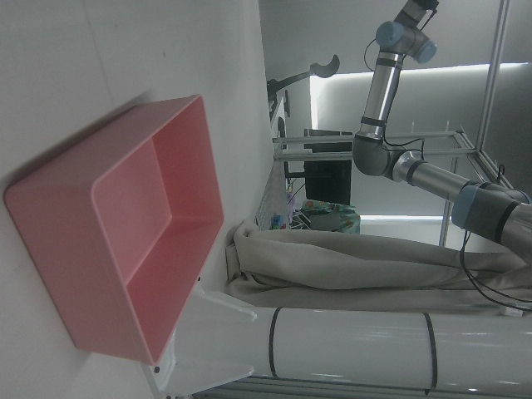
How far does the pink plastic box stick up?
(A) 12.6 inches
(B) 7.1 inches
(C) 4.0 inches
(C) 4.0 inches
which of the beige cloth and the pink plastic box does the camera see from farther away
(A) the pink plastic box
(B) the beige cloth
(B) the beige cloth
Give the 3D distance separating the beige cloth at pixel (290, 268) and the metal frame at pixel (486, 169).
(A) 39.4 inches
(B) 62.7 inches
(A) 39.4 inches
